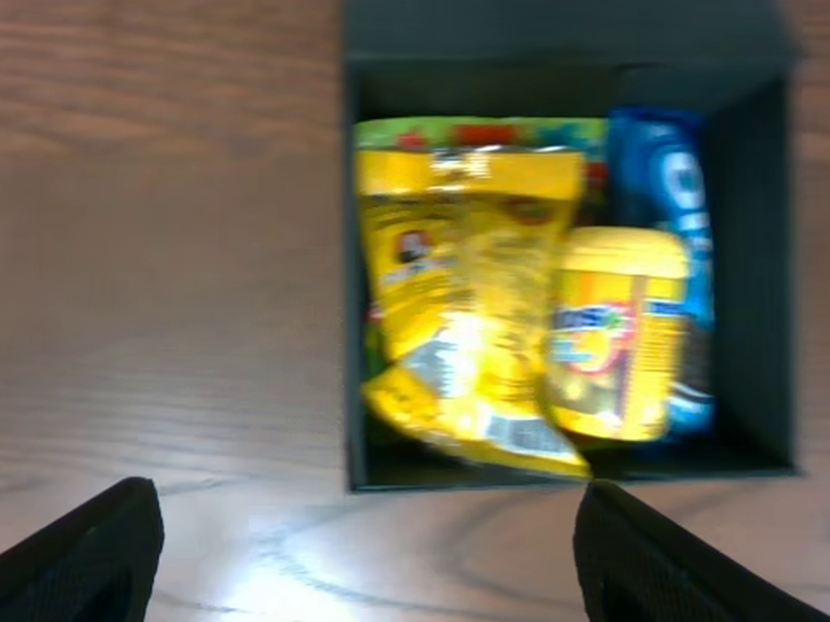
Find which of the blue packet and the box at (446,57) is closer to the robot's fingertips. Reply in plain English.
The box.
